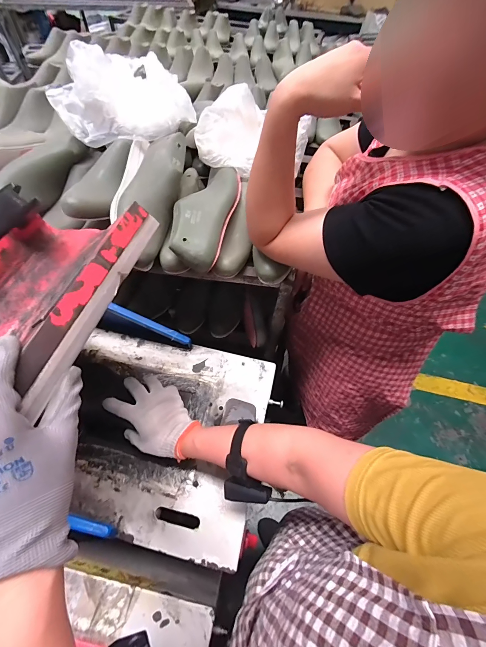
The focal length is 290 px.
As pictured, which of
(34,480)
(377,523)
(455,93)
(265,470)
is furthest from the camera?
(455,93)

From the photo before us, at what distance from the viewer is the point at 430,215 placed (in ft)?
1.171

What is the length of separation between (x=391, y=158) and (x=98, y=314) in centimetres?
48.3

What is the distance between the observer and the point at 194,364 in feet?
2.272

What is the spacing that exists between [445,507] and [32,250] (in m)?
0.427

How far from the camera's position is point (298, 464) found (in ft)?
1.174

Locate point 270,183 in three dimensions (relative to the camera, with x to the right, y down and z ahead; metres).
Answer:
(0.042, -0.212, 0.442)

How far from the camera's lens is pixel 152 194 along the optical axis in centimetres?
54.2

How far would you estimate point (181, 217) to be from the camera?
0.531m

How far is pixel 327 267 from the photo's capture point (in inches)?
18.63

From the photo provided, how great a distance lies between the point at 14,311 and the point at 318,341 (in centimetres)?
61.6

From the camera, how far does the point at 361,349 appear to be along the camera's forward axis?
0.635 meters

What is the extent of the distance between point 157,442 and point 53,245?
352 mm

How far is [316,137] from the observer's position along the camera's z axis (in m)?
0.914

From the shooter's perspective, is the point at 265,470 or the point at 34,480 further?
the point at 265,470

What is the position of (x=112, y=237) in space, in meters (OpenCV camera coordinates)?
(-0.138, -0.092, 0.311)

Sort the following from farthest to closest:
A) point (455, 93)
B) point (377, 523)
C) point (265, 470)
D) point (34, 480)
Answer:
1. point (455, 93)
2. point (265, 470)
3. point (377, 523)
4. point (34, 480)

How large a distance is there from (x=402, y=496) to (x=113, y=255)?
0.346 meters

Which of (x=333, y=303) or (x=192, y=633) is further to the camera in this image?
(x=333, y=303)

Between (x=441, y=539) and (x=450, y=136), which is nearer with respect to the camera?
(x=441, y=539)

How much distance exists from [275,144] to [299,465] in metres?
0.422

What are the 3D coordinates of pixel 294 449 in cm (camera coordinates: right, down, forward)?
(6.4, 15.9, 36.8)

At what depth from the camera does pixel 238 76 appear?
1.127 m
